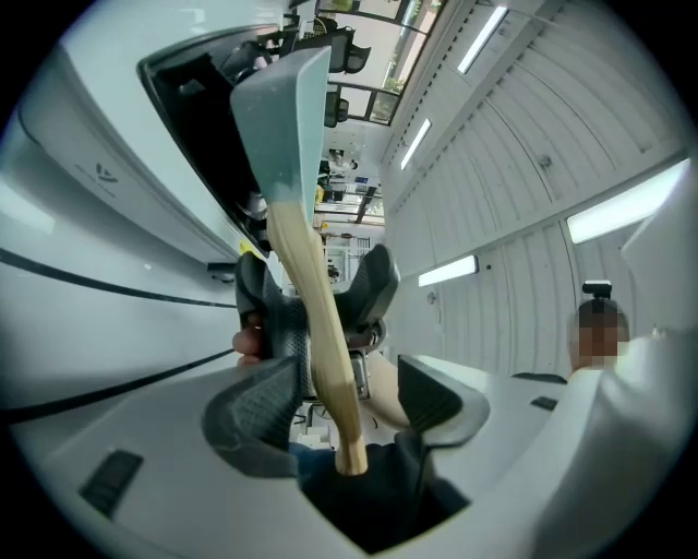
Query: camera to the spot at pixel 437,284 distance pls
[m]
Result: Depth: 2.377 m.
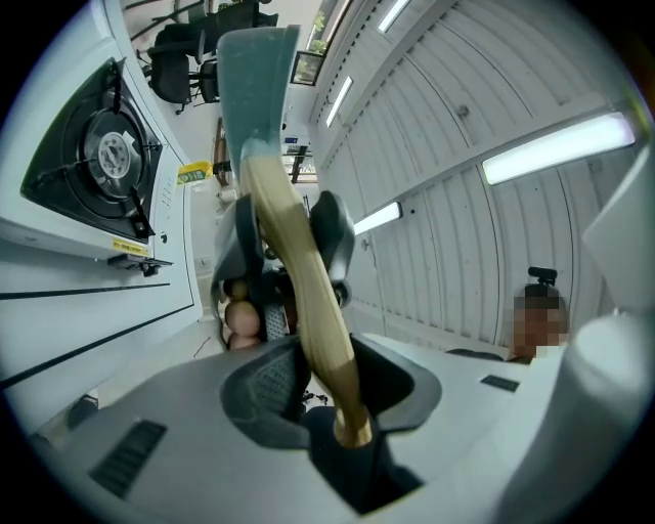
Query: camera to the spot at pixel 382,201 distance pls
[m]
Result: Depth: 2.022 m.
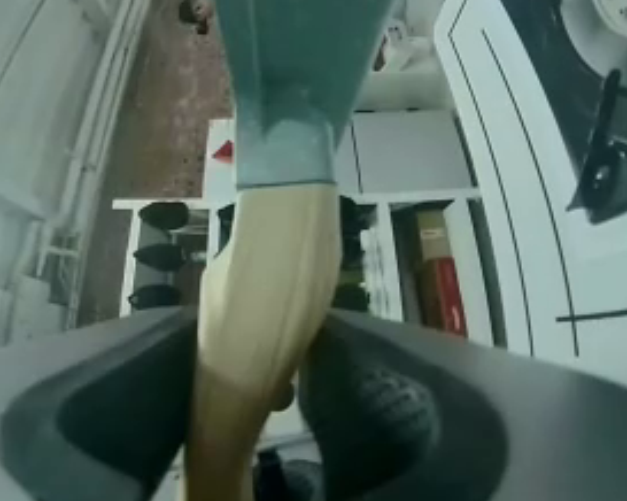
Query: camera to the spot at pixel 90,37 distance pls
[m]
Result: Depth: 2.212 m.
